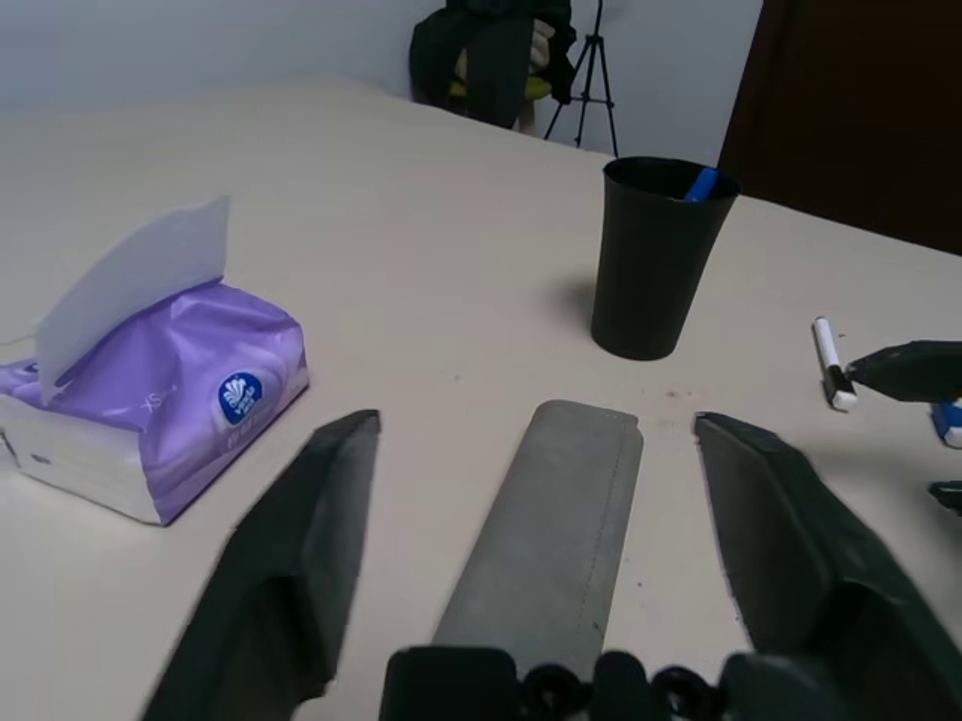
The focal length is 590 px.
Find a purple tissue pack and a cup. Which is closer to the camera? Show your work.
Purple tissue pack: at (155, 376), depth ≈ 25.9 cm
Cup: at (659, 233), depth ≈ 33.2 cm
Compare the depths: 25.9 < 33.2
Closer to the camera: purple tissue pack
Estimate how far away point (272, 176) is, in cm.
65.2
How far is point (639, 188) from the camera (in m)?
0.384
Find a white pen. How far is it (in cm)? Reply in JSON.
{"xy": [839, 391], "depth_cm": 35.5}
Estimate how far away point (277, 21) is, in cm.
144.9
